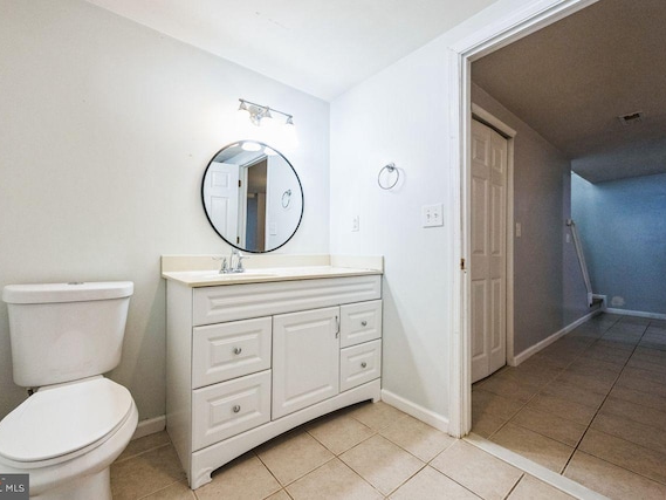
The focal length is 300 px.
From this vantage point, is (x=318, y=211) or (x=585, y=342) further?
(x=585, y=342)

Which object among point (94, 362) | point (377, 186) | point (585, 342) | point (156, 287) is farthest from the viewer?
point (585, 342)

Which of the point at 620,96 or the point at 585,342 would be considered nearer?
the point at 620,96

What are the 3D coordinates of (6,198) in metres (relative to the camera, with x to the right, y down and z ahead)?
(-1.41, -0.22, 1.23)

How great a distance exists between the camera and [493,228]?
240cm

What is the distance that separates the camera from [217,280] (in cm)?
127

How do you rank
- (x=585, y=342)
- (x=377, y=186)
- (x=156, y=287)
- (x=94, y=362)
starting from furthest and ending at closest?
(x=585, y=342) > (x=377, y=186) > (x=156, y=287) > (x=94, y=362)

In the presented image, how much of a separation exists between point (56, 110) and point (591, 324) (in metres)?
5.64

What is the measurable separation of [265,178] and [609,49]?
7.21ft

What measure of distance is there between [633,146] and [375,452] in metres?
4.27

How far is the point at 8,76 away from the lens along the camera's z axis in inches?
49.0

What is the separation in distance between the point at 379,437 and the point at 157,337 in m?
1.30

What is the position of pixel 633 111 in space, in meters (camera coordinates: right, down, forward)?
(2.51, -1.15, 2.58)

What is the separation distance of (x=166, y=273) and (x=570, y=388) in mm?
2769

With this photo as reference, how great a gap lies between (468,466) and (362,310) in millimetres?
882

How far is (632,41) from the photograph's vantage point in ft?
5.66

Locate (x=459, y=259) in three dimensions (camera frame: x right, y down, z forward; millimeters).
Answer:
(658, 50, 1582)

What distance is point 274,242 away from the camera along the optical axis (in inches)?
81.6

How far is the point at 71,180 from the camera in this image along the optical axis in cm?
137

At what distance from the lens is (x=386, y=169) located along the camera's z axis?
1.95 meters

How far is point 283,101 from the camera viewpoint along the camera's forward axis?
2.12 meters

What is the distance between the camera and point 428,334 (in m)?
1.71

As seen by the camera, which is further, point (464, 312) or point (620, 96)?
point (620, 96)
